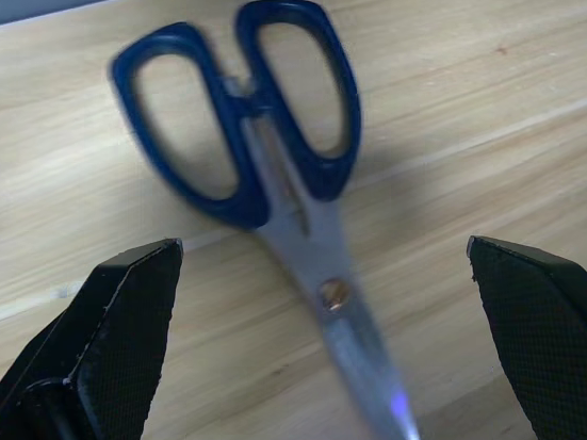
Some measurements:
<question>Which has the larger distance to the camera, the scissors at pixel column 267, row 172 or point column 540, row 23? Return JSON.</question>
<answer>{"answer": "point column 540, row 23"}</answer>
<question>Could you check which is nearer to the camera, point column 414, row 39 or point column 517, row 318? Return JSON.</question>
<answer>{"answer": "point column 517, row 318"}</answer>
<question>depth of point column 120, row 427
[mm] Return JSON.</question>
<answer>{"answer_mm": 68}</answer>
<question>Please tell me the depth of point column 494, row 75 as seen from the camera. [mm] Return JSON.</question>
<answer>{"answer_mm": 175}</answer>
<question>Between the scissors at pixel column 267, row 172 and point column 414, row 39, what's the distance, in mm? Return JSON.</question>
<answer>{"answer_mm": 87}</answer>
